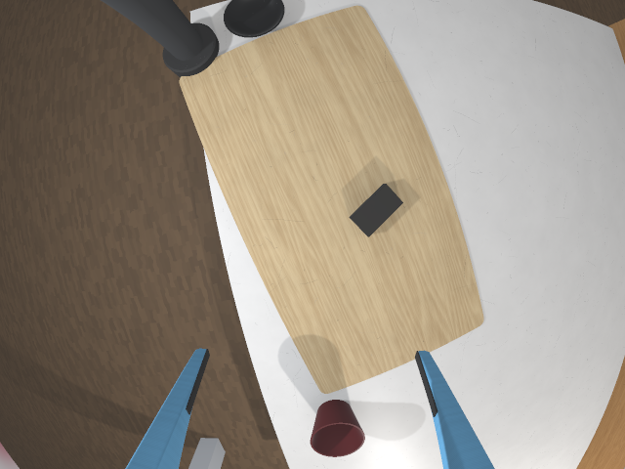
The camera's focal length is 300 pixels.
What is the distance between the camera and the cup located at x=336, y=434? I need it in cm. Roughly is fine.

46

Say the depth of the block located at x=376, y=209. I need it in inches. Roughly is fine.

16

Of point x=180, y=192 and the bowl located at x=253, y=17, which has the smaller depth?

bowl located at x=253, y=17

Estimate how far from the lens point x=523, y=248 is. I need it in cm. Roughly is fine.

44

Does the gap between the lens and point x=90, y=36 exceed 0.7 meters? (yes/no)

Yes.

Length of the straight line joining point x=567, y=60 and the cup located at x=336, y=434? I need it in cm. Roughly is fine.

88

